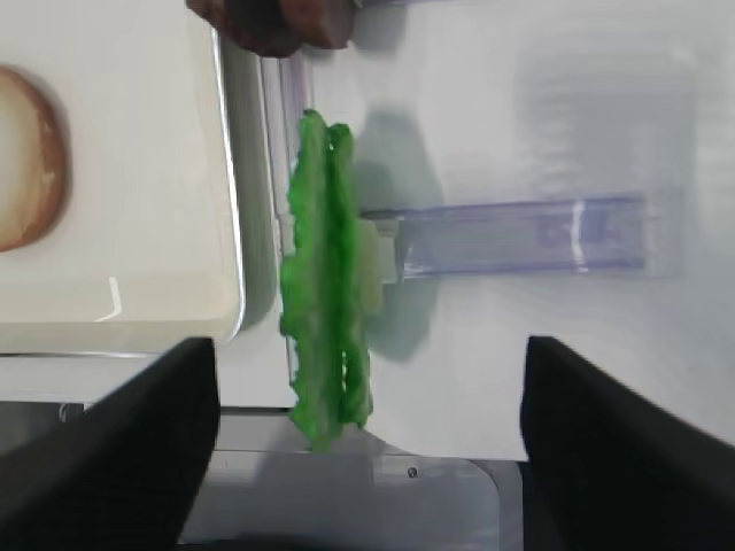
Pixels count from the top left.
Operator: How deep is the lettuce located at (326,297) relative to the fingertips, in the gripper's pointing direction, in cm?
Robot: 4.9 centimeters
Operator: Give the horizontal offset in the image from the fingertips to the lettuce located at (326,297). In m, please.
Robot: left: 0.013 meters
